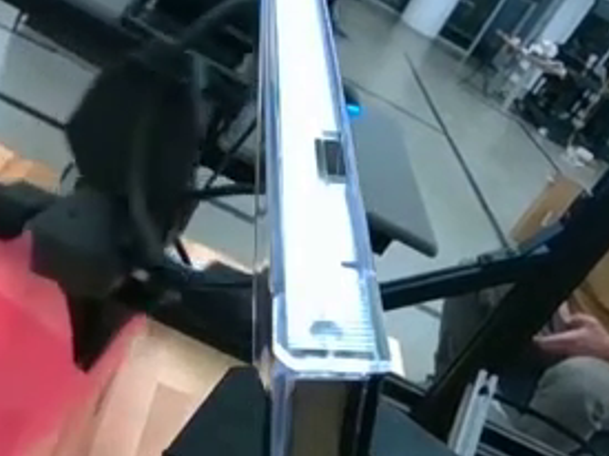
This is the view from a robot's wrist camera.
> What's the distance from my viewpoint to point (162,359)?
62.8 cm
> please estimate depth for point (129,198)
36.5 cm
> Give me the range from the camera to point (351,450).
7.0 cm
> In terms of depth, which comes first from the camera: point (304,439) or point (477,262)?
Point (304,439)
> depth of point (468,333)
69.8 cm
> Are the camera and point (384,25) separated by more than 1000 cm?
Nope
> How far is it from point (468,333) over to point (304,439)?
65.4 cm
